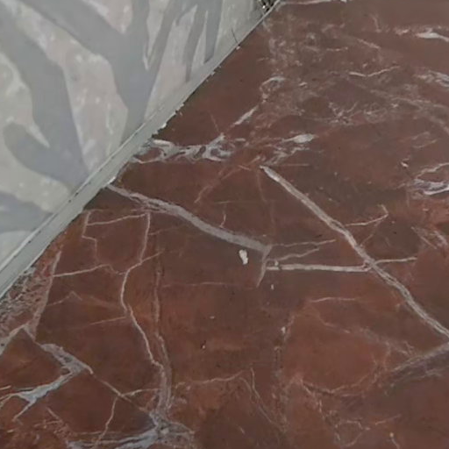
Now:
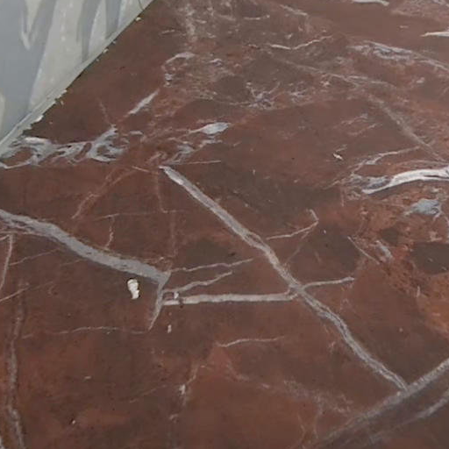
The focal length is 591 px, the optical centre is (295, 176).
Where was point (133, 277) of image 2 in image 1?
[243, 248]
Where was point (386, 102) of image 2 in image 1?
[445, 122]
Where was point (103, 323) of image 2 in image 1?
[222, 280]
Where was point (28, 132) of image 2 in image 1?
[155, 136]
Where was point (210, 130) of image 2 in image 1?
[299, 139]
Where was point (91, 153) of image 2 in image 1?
[206, 154]
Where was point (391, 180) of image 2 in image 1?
[448, 185]
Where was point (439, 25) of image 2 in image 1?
out of view
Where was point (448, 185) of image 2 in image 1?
out of view
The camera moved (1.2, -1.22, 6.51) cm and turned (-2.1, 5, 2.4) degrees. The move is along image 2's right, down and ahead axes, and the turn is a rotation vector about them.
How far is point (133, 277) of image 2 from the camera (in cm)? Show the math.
In image 1: (243, 248)
Lens distortion: small, but non-square pixels can throw off triangulation
Estimated depth ≈ 23.0 cm
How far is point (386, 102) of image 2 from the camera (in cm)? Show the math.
In image 1: (445, 122)
Lens distortion: small, but non-square pixels can throw off triangulation
Estimated depth ≈ 29.8 cm
